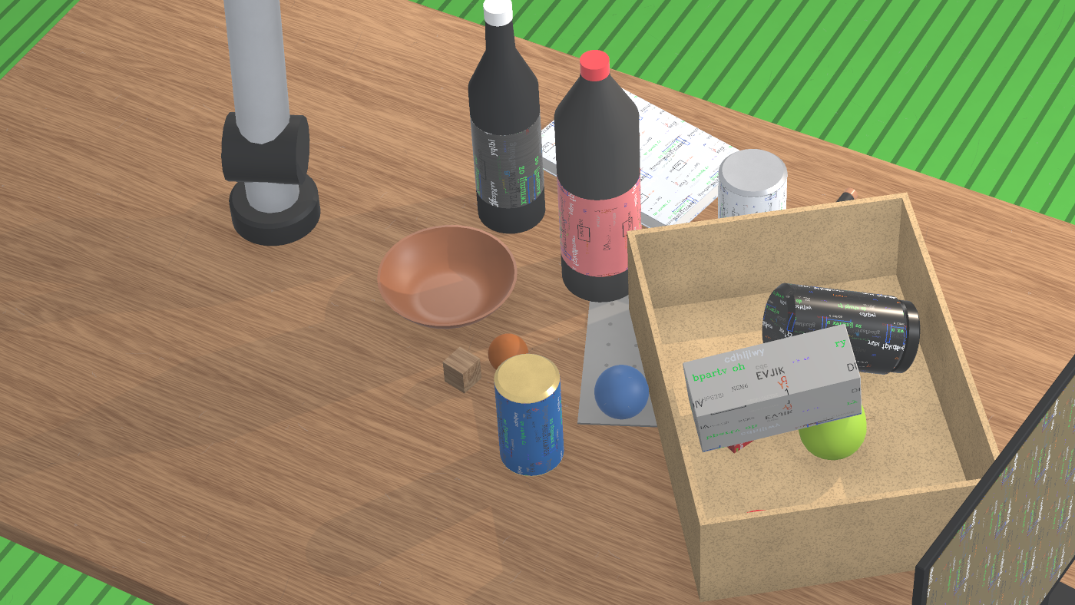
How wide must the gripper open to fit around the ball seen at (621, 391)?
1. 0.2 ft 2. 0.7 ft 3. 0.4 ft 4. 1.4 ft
1
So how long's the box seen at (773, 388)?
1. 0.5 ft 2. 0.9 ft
1
